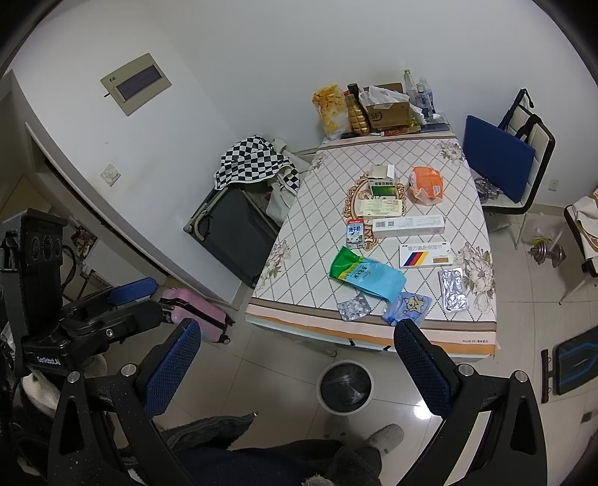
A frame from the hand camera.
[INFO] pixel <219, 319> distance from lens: 55.5 inches
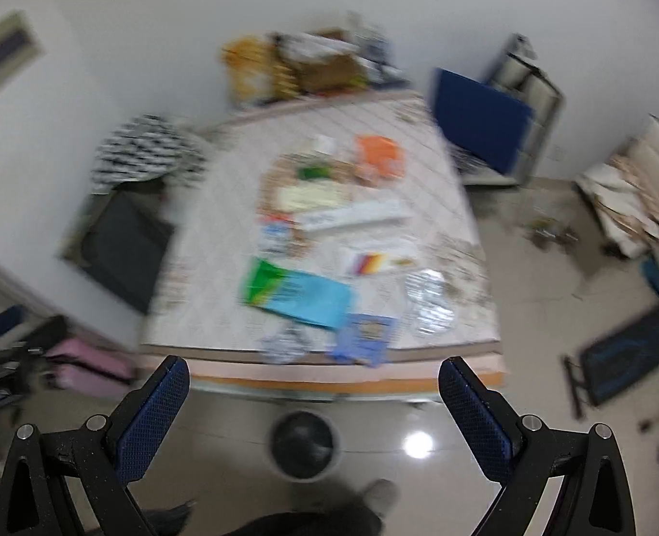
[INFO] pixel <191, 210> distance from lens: 29.6 inches
